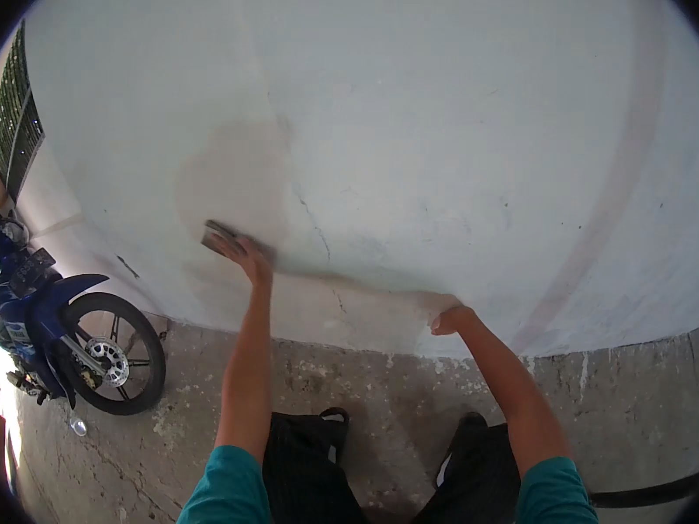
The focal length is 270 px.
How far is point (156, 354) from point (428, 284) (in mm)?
1012

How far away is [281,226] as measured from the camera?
47.4 cm

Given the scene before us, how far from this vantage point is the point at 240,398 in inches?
12.10

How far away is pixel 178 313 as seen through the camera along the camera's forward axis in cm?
99.0

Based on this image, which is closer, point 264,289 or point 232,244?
point 264,289

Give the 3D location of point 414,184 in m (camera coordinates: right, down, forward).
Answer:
(0.090, -0.109, 0.357)

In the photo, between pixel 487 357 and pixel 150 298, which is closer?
pixel 487 357

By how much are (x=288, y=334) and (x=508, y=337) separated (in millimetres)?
690

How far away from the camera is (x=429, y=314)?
0.61 m

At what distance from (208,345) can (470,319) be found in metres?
0.98

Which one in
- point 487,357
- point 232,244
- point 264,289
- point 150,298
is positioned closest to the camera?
point 487,357

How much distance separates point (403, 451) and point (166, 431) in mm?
898

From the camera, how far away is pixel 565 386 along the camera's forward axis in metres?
0.63

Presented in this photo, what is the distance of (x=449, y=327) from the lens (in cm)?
51.5

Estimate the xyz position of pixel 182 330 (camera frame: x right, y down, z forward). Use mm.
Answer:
(-795, 320, 1066)

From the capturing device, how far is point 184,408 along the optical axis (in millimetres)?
797

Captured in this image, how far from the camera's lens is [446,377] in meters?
0.77

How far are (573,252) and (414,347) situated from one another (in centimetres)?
54.1

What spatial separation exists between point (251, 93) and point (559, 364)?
1.13 metres

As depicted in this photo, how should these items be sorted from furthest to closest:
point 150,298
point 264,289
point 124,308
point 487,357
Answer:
point 150,298
point 124,308
point 264,289
point 487,357

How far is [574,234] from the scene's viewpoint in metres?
0.34

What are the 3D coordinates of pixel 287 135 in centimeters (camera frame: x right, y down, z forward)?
(-8.5, -17.3, 33.3)
